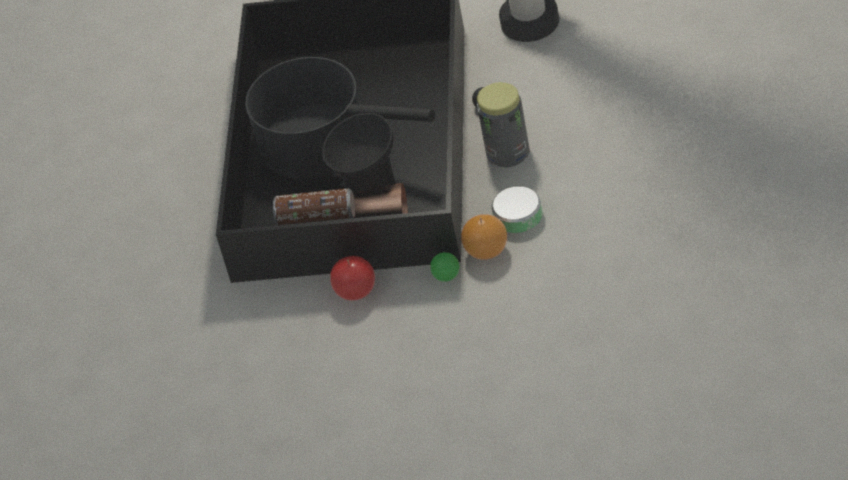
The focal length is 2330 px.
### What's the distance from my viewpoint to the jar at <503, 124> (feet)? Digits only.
13.2

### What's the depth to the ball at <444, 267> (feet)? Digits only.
12.8

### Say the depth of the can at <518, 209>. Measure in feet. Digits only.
13.0

